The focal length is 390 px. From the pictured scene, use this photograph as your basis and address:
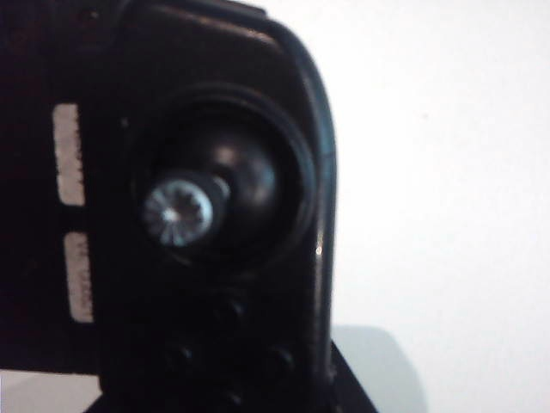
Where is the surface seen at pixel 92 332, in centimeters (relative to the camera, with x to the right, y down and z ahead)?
(-3.9, 2.7, 8.2)

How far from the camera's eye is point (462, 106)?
93 millimetres

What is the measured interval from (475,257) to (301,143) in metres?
0.066

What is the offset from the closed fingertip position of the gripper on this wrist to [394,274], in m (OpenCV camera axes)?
(0.040, -0.018, 0.010)

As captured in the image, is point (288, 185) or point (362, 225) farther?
point (362, 225)

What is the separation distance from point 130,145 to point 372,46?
2.34 inches

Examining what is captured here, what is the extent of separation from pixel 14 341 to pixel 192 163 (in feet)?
0.203

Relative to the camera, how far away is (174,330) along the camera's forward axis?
0.071 meters

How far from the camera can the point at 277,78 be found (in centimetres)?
6.3

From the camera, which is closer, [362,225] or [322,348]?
[322,348]

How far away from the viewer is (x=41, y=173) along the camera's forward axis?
0.253ft

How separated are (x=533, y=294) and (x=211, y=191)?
9.4 cm

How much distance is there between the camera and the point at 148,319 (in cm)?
7.2

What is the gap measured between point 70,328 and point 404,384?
0.300 ft

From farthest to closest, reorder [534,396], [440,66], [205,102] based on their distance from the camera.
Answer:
[534,396] > [440,66] > [205,102]

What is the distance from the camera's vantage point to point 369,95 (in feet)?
0.308

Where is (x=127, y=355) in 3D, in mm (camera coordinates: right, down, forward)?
(-29, 28, 74)

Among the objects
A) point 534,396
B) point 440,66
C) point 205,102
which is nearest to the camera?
point 205,102

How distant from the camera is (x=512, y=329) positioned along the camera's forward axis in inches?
4.26

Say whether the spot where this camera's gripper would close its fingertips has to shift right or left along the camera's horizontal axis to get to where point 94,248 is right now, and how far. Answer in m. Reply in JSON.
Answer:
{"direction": "left", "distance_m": 0.025}

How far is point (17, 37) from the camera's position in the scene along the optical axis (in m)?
0.071

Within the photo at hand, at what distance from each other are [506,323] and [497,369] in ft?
0.048

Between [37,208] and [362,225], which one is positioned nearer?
[37,208]

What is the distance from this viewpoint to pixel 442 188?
0.323 feet

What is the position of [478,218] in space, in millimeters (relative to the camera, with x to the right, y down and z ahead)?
(50, 3, 100)

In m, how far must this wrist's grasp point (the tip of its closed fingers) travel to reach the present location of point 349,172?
0.053
